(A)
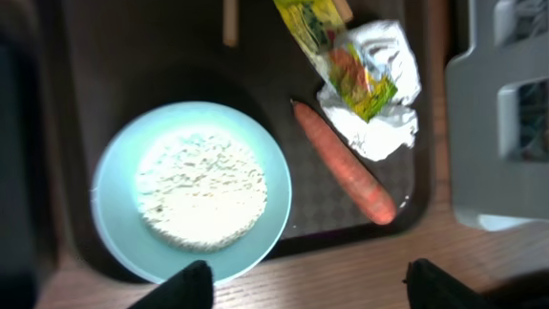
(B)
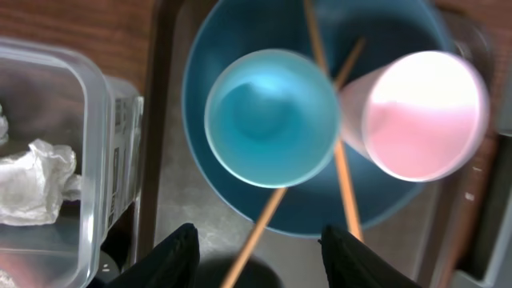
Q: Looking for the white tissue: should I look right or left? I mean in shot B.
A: Left.
